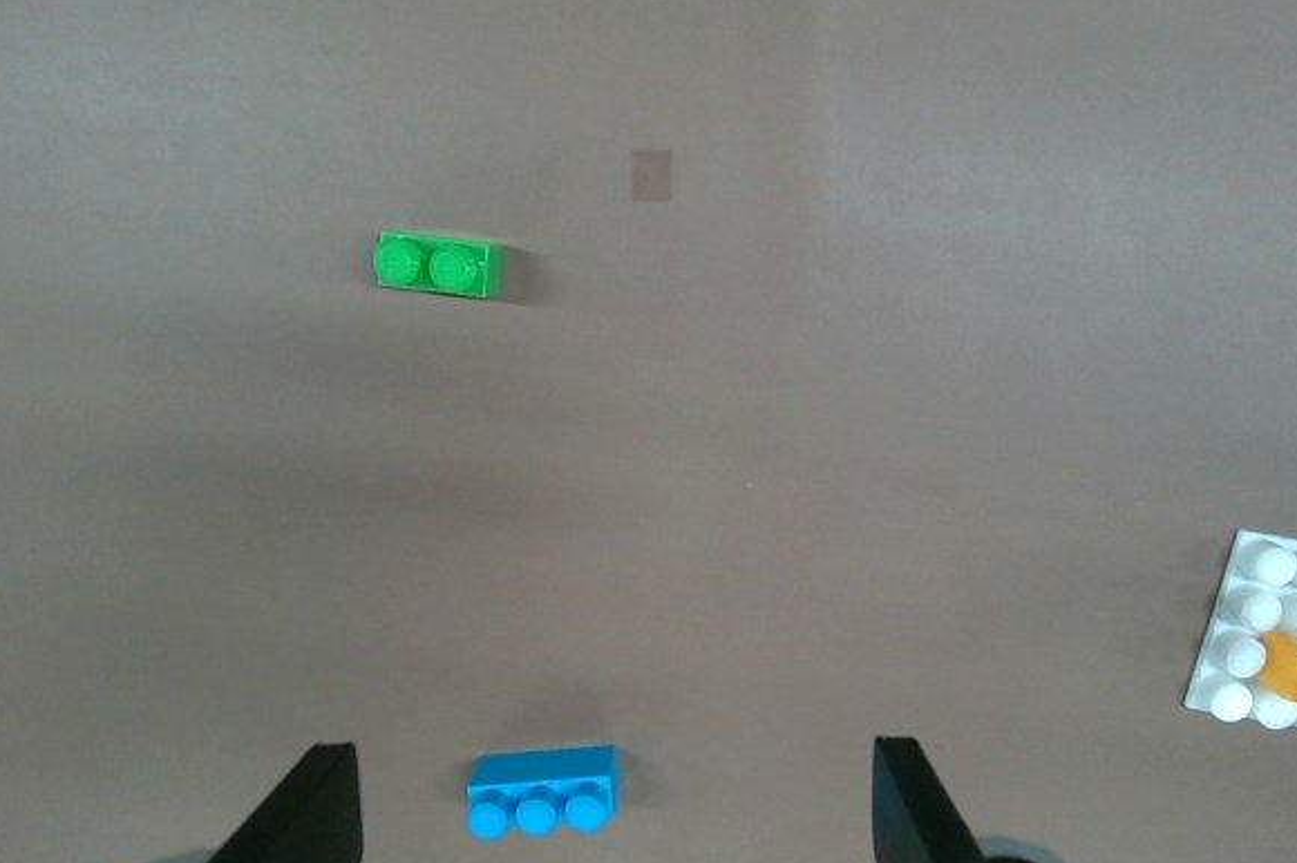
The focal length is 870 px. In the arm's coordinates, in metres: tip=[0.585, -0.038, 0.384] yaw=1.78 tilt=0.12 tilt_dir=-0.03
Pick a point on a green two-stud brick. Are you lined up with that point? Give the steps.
Green two-stud brick: pixel (417, 262)
Where the gripper would land: (677, 396)
Gap right in the picture ~ -0.143 m
Gap up in the picture ~ 0.088 m
Picture right, in the arm's axes = (cos(yaw), sin(yaw)) = (cos(1.78), sin(1.78)) = (-0.208, 0.978)
Picture up, in the arm's axes = (-sin(yaw), cos(yaw)) = (-0.978, -0.208)
Move = gap right * picture right + gap up * picture up = -0.143 * (-0.208, 0.978) + 0.088 * (-0.978, -0.208) = (-0.056, -0.158) m
New position = tip + move = (0.585, -0.038) + (-0.056, -0.158) = (0.529, -0.196) m
Distance to move = sqrt((-0.056)**2 + (-0.158)**2) = 0.168 m
Lined up (within 0.02 m)? 0.168 >= 0.02, so no
